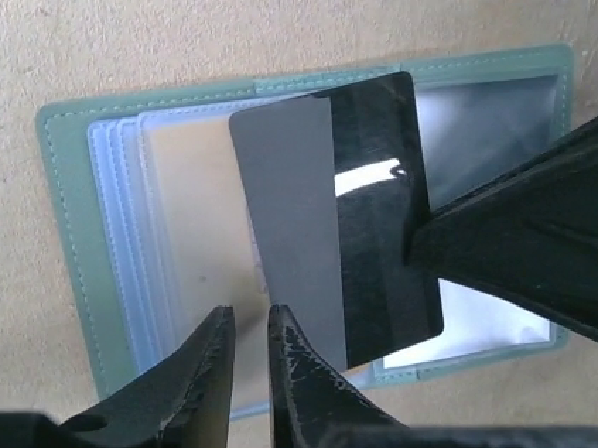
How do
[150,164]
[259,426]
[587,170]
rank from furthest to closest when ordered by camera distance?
[259,426]
[150,164]
[587,170]

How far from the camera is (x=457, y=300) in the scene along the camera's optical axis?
185 millimetres

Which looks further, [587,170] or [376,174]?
[376,174]

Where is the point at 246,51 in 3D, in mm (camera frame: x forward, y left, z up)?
(154, 15, 48)

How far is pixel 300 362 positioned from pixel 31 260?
0.09 metres

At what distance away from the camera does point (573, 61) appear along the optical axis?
0.596ft

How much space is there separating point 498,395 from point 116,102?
0.17 meters

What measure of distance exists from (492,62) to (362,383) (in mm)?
112

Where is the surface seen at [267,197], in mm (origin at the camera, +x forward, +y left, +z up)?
(157, 9, 8)

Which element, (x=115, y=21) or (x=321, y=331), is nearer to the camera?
(x=115, y=21)

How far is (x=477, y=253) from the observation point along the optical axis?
6.02 inches

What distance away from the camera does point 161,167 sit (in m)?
0.15

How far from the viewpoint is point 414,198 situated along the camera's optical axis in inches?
6.69

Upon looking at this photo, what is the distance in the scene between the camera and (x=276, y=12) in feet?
0.50

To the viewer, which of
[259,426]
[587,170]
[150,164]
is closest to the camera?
[587,170]

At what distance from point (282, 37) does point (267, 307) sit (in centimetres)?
8.0

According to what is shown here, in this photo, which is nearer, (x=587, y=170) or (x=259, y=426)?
(x=587, y=170)

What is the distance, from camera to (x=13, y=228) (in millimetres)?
147

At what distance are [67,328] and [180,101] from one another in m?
0.07

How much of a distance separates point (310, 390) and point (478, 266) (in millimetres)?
83

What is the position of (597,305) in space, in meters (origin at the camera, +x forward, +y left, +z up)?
(0.141, -0.075, -0.021)

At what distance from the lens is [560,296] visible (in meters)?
0.14

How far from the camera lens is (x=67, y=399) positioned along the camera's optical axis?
0.16 metres
